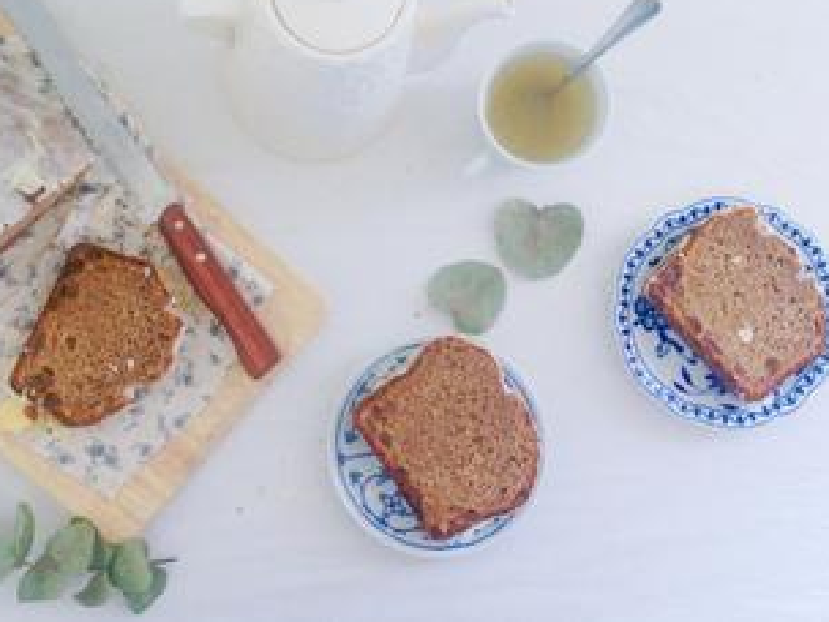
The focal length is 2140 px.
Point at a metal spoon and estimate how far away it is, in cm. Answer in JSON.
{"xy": [614, 34], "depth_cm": 137.6}
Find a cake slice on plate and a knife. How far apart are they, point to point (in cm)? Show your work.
Cake slice on plate: at (454, 437), depth ≈ 141.7 cm
Knife: at (134, 170), depth ≈ 142.3 cm
Gap in the image plane ≈ 27.6 cm
Depth gap = 142.3 - 141.7 = 0.6 cm
Total distance = √(gap in the image plane² + depth gap²) = √(27.6² + 0.6²) = 27.6 cm
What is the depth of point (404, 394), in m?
1.41
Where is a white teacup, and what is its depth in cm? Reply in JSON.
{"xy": [505, 69], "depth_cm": 143.8}
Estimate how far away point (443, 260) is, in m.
1.46
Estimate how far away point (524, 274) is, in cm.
146.0
